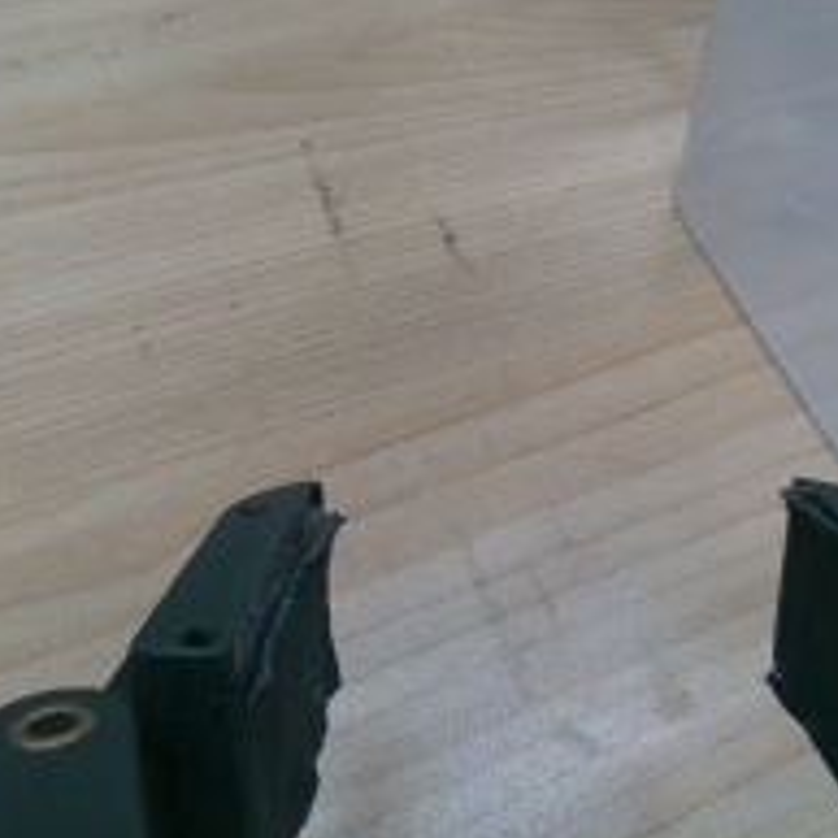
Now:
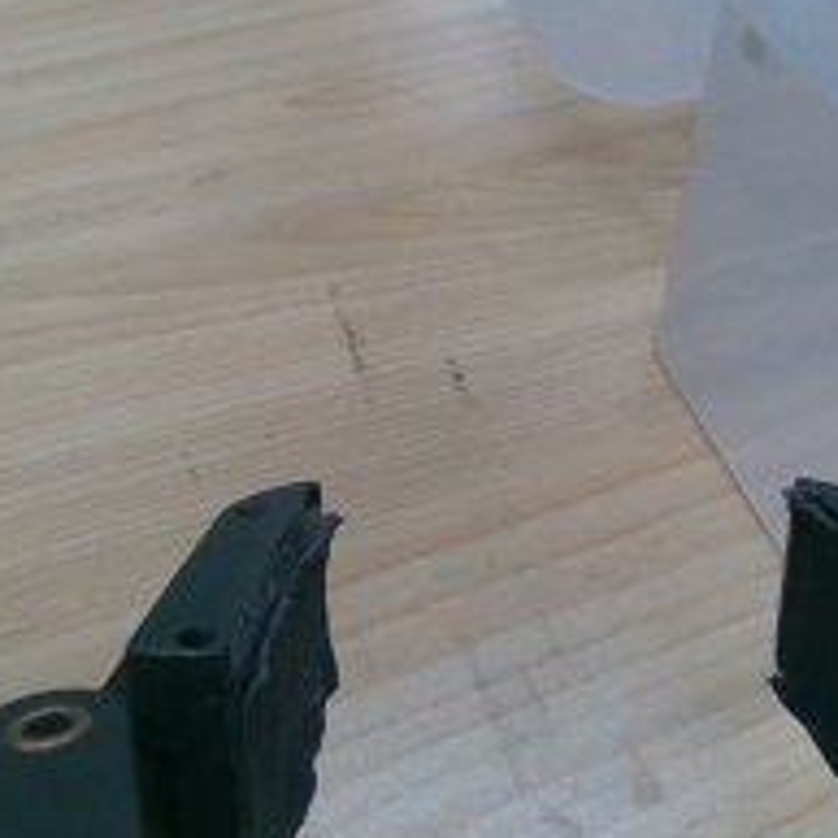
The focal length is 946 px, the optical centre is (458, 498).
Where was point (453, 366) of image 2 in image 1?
[444, 227]
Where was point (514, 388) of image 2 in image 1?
[514, 251]
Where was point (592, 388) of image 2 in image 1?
[604, 250]
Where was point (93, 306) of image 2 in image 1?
[29, 164]
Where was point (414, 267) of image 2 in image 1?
[398, 117]
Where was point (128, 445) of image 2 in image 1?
[70, 319]
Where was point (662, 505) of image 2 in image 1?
[686, 380]
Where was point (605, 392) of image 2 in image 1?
[619, 255]
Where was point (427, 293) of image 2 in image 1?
[414, 145]
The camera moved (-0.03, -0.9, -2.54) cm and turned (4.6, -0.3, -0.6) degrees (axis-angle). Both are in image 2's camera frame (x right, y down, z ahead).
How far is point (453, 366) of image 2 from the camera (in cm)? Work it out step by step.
Match in image 1: (444, 227)
Lens distortion: small
Corrected for the turn = (444, 227) rotated by (-4.6, 0.3, 0.6) degrees = (452, 307)
Shift in y = 307 - 366 = -59 px
Pixels from centre = 307 - 498 = -191 px
Depth = (focal length * move down - pixels from centre * move ahead) / shift = (946 * (-0.9) - (-191) * (-2.54)) / (-59) = (-851.4 - 485.14) / (-59) = -1336.54 / (-59) = 22.7 cm
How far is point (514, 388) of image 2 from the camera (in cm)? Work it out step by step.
Match in image 1: (514, 251)
Lens distortion: small
Corrected for the turn = (514, 251) rotated by (-4.6, 0.3, 0.6) degrees = (520, 331)
Shift in y = 331 - 388 = -57 px
Pixels from centre = 331 - 498 = -167 px
Depth = (focal length * move down - pixels from centre * move ahead) / shift = (946 * (-0.9) - (-167) * (-2.54)) / (-57) = (-851.4 - 424.18) / (-57) = -1275.58 / (-57) = 22.4 cm
